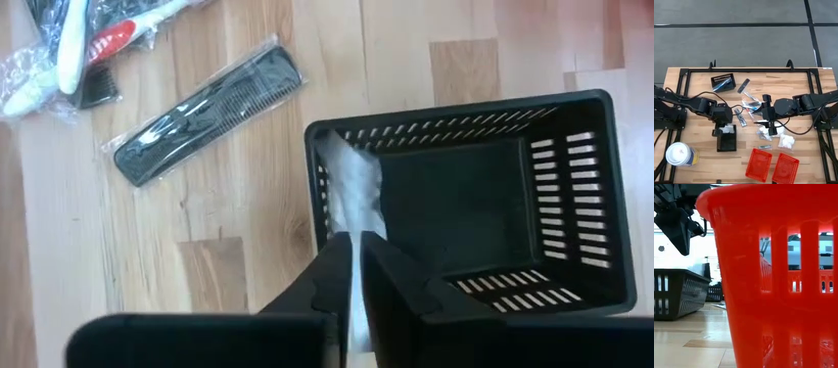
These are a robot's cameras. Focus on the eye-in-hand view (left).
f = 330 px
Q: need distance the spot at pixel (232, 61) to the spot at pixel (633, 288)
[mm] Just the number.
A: 257
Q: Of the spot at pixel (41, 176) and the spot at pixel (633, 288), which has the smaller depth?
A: spot at pixel (633, 288)
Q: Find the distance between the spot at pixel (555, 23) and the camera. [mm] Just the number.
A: 220
